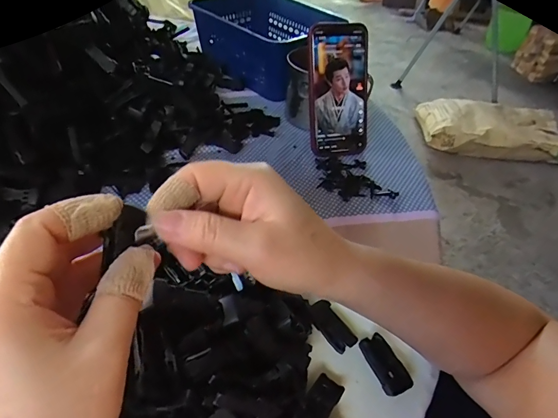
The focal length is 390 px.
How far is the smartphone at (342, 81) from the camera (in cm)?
49.0
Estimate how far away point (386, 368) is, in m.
0.300
